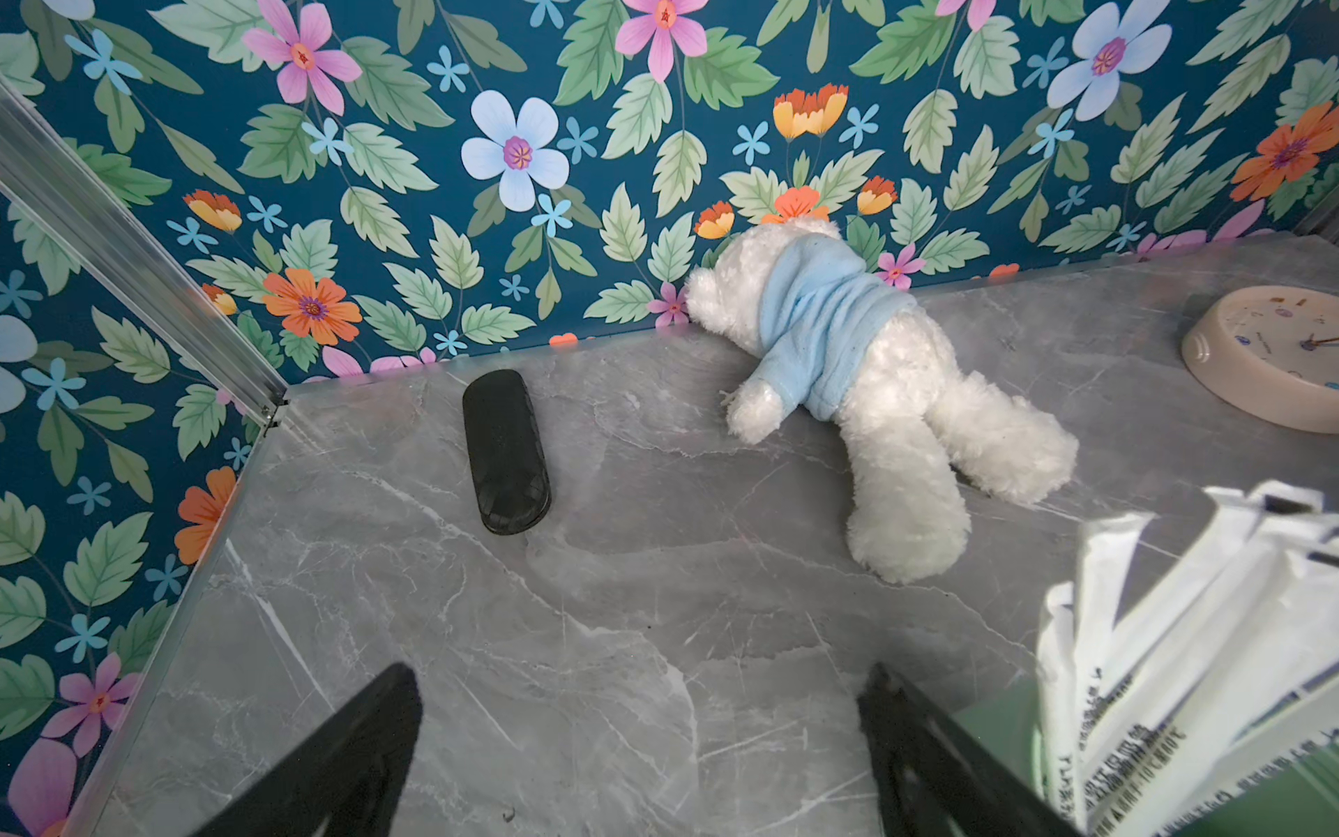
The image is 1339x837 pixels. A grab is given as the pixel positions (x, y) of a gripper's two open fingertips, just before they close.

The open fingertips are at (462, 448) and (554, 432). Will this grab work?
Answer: Yes

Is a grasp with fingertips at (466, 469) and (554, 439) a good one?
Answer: Yes

